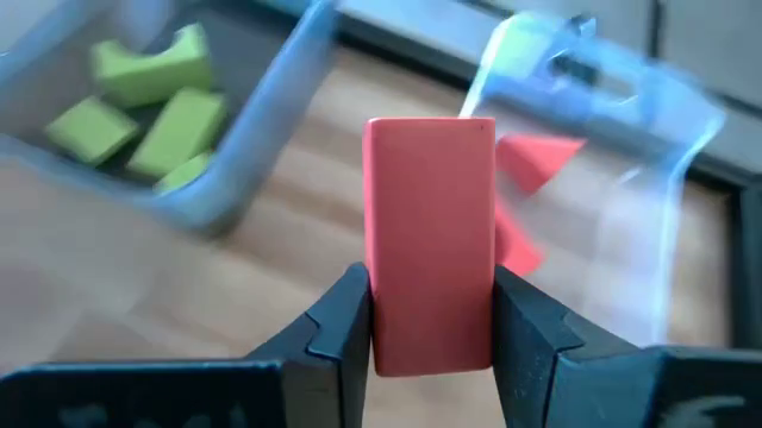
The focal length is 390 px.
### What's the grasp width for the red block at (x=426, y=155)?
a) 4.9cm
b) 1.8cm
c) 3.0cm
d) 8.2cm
c

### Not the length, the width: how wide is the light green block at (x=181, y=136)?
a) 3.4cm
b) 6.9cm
a

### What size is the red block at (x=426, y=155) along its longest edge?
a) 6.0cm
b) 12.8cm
a

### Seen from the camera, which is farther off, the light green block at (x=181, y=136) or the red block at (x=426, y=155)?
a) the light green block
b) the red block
a

